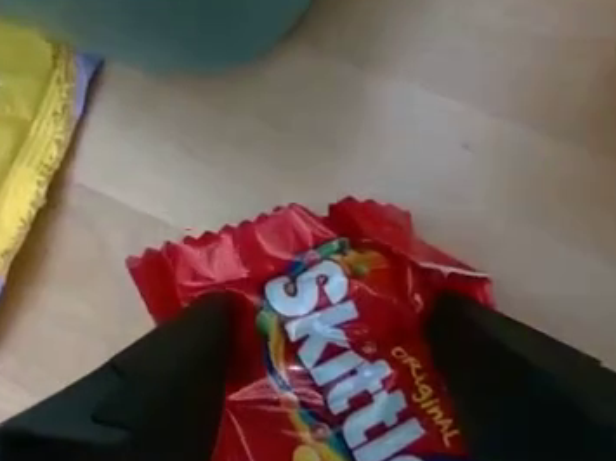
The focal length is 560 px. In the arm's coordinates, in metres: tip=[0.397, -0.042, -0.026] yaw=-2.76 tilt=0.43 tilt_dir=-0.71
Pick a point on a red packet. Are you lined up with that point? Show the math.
Red packet: pixel (342, 366)
Where the gripper would land: (336, 308)
Gap right in the image ≈ 0.004 m
Gap up in the image ≈ -0.006 m
Image right, in the arm's axes = (cos(yaw), sin(yaw)) = (cos(-2.76), sin(-2.76)) = (-0.928, -0.372)
Image up, in the arm's axes = (-sin(yaw), cos(yaw)) = (0.372, -0.928)
Move = gap right × image right + gap up × image up = 0.004 × (-0.928, -0.372) + (-0.006) × (0.372, -0.928) = (-0.006, 0.004) m
Goal = tip + move = (0.397, -0.042) + (-0.006, 0.004) = (0.391, -0.038) m
Length of the move = √((-0.006)² + 0.004²) = 0.007 m
Lined up (within 0.02 m)? 0.007 < 0.02, so yes
